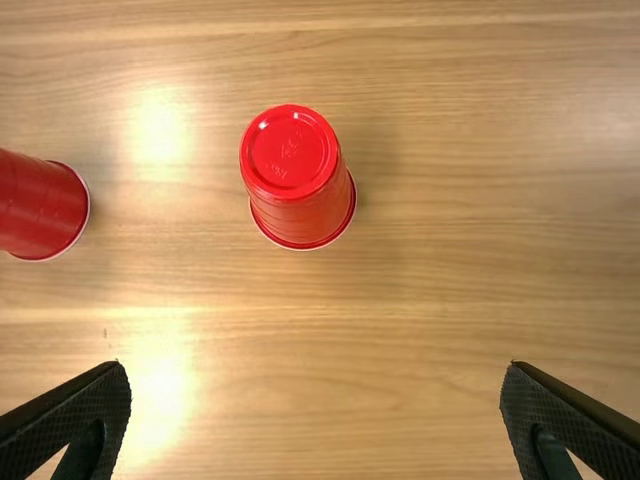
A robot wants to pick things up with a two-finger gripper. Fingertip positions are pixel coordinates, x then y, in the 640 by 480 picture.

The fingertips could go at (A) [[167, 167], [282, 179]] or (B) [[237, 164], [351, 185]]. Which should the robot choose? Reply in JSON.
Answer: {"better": "B", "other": "finger_hits_object"}

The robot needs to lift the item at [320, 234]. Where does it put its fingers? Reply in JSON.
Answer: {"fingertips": [[235, 195], [355, 167]]}

